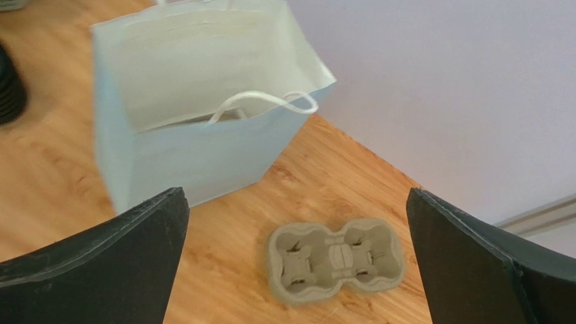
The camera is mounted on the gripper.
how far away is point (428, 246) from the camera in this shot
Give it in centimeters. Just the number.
12.5
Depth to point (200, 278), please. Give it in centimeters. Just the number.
53.8
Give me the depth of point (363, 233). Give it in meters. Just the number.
0.606
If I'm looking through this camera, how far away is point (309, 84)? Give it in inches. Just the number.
17.1
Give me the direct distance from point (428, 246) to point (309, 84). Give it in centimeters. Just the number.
33.1
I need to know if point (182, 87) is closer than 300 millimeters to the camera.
no
